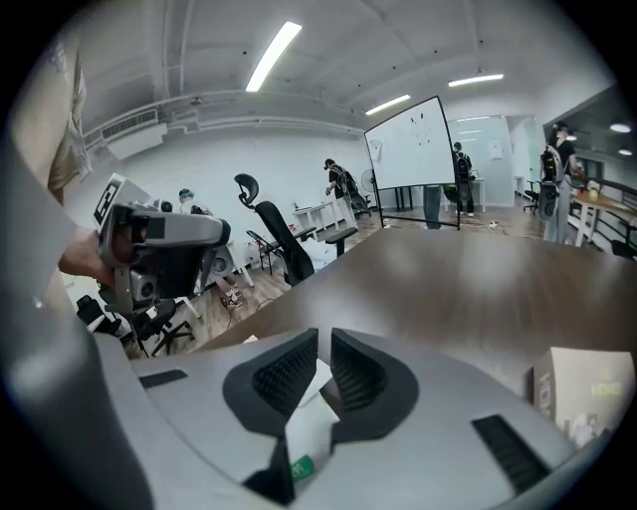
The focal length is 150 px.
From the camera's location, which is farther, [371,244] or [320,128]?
[320,128]

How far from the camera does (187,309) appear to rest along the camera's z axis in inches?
75.29

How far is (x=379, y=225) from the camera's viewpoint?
10.515 feet

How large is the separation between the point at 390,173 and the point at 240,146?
292.3 centimetres

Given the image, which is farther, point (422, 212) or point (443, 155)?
point (422, 212)

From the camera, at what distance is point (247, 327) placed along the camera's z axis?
0.905 ft

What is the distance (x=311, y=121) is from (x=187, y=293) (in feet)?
13.42

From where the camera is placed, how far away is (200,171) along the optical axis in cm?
208.7

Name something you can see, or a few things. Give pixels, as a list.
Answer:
- pack [312,423]

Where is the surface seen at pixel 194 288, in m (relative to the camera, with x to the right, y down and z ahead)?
(-0.155, 0.039, 0.147)

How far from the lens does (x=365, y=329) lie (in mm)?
213

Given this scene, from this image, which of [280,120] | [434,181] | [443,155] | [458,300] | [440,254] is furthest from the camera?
[280,120]

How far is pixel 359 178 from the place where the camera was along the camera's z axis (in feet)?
15.23

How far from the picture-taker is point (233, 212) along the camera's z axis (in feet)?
8.49

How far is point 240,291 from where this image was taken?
81.88 inches

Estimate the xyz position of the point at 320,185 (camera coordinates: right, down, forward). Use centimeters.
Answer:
(-5.1, -186.6, 376.9)

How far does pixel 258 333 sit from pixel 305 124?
411.4cm

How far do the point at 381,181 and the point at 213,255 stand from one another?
2.31 m
